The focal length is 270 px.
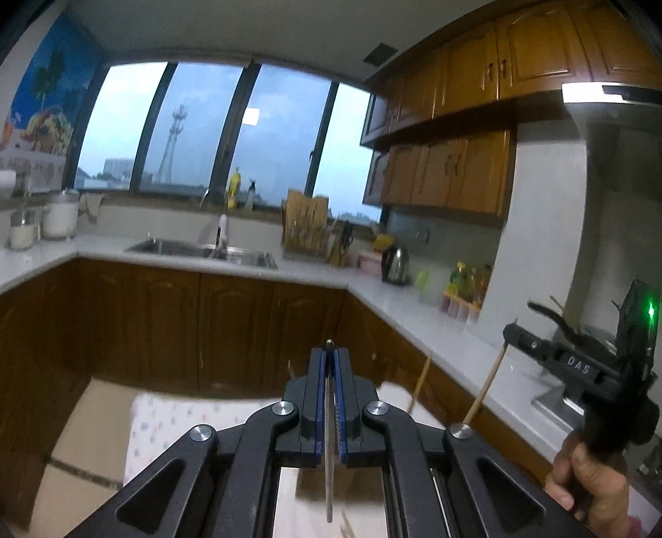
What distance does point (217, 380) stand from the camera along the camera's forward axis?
1217 mm

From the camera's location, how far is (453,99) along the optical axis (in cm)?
91.8

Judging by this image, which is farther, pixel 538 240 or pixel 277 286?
pixel 277 286

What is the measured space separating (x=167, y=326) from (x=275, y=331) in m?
0.538

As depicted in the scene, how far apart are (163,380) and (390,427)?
149.4cm

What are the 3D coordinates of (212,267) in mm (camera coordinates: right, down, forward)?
(-512, -12, 1083)

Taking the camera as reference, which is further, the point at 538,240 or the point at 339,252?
the point at 339,252

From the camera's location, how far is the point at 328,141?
1828 mm

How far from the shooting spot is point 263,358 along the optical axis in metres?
1.261

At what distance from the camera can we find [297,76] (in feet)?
5.402

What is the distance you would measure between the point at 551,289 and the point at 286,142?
5.894ft

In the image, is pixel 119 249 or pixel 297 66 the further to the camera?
pixel 297 66

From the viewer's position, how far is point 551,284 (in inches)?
25.57

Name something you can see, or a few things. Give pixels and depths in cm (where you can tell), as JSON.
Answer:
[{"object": "wooden chopstick", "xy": [488, 384]}, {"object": "white L-shaped counter", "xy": [395, 303]}, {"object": "kettle", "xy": [396, 264], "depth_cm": 151.5}, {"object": "thin metal utensil", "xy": [329, 460]}, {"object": "sink", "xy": [204, 249], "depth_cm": 143.0}]

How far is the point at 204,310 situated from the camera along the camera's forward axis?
1.119m

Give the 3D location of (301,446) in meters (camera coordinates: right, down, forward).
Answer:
(-0.008, 0.050, 0.063)

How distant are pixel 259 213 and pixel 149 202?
76.9cm

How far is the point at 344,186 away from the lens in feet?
6.349
